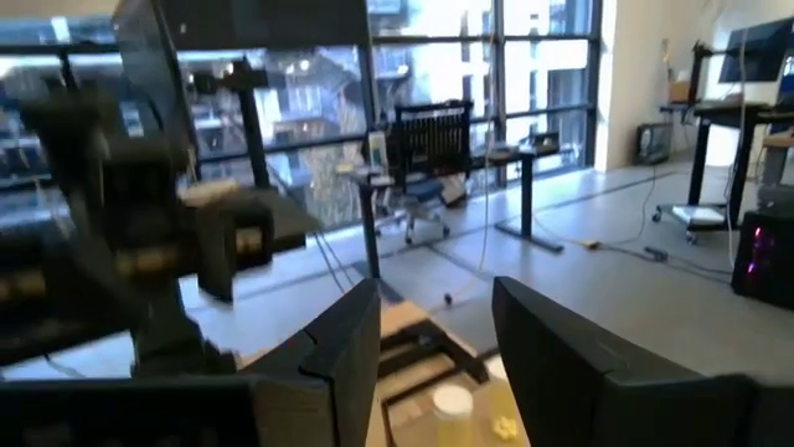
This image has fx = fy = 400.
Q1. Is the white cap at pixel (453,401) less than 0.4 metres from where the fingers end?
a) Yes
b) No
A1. a) Yes

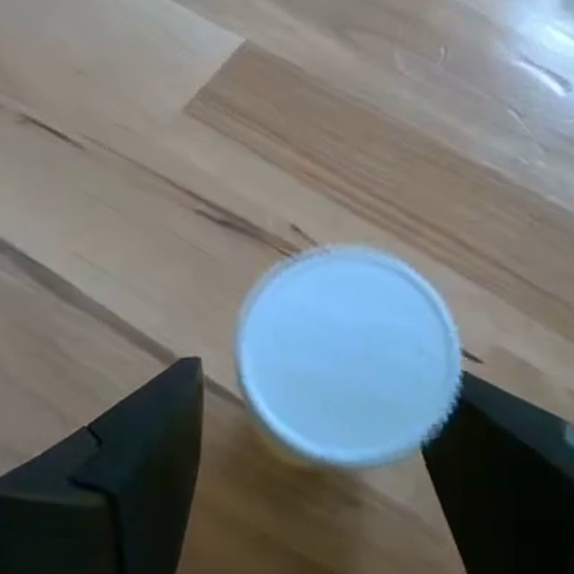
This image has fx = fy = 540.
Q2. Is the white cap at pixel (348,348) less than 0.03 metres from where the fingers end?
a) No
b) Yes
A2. a) No

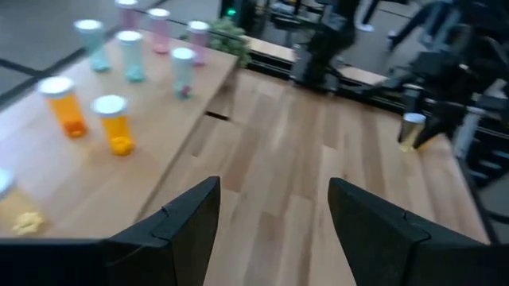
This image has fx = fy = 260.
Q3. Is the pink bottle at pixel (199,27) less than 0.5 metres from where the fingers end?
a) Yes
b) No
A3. a) Yes

